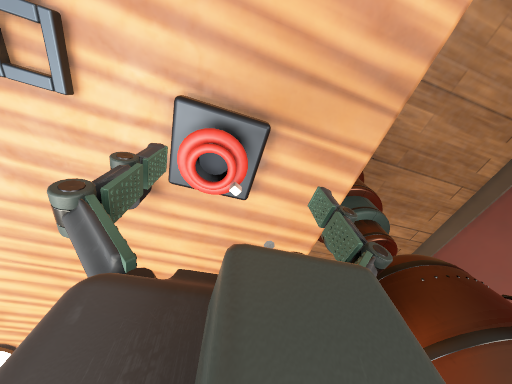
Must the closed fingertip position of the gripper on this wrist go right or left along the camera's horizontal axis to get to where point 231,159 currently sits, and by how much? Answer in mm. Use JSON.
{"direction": "left", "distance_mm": 22}

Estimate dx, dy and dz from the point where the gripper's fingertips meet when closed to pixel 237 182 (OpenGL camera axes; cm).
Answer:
(-1.7, 0.2, -9.9)

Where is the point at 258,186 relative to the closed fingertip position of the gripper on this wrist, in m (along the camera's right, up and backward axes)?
(0.015, -0.002, -0.178)

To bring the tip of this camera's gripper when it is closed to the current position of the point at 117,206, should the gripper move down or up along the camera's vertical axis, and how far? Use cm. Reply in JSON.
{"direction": "down", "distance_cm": 2.0}

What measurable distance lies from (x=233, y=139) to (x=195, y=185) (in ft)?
0.29

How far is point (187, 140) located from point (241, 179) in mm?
89

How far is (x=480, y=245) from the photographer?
1399 millimetres

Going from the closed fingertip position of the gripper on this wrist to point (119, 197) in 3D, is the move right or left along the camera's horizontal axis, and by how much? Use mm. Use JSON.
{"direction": "left", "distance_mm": 64}

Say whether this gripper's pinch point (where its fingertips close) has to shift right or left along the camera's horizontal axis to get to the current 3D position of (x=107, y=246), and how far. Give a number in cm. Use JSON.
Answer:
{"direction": "left", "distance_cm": 4.3}

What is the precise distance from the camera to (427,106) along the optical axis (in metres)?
1.12

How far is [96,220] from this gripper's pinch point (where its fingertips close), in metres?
0.11

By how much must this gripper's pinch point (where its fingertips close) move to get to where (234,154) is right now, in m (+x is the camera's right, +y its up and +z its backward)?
(-0.019, 0.038, -0.078)

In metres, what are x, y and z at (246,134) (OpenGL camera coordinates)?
(-0.014, 0.085, -0.272)

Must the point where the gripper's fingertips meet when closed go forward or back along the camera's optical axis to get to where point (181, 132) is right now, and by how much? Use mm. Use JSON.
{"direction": "forward", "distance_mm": 94}

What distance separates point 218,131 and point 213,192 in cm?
9.0

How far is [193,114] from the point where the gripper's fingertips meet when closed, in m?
0.15

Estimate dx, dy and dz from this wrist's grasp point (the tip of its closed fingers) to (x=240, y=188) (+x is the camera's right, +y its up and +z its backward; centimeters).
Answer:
(-1.3, -0.7, -9.7)

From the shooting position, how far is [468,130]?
3.979 ft

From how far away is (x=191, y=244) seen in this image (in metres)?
0.42

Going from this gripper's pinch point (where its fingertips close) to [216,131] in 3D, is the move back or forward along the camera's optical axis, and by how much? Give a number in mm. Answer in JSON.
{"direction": "forward", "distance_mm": 64}
